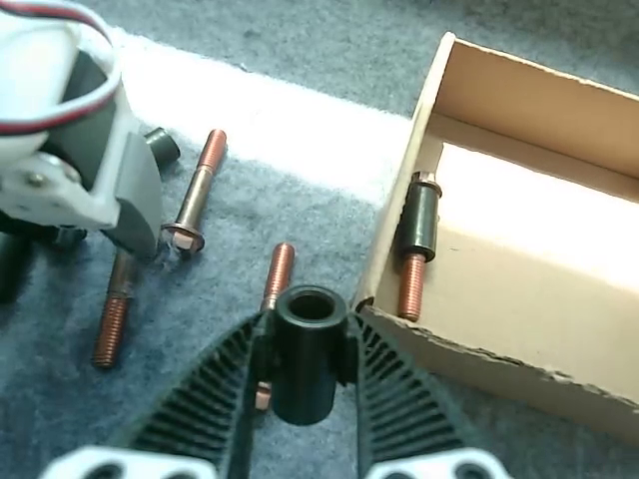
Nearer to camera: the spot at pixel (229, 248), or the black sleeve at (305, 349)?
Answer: black sleeve at (305, 349)
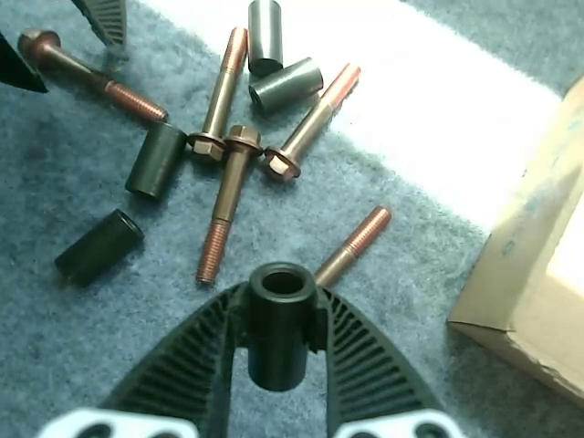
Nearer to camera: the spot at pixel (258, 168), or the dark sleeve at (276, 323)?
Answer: dark sleeve at (276, 323)
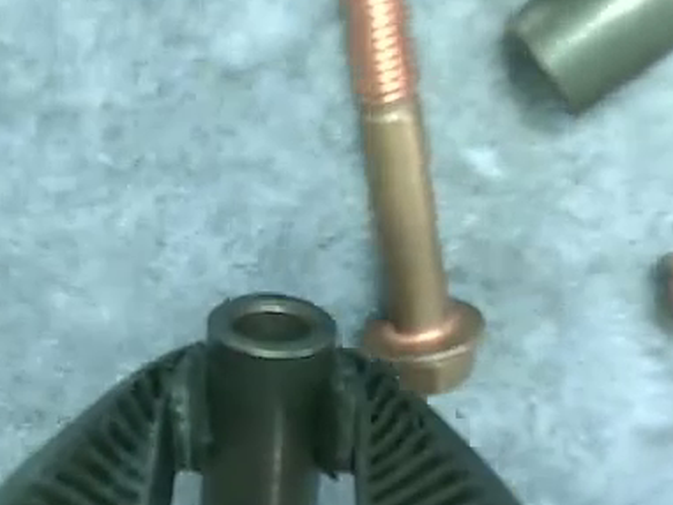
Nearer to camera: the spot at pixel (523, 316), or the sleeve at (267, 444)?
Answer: sleeve at (267, 444)
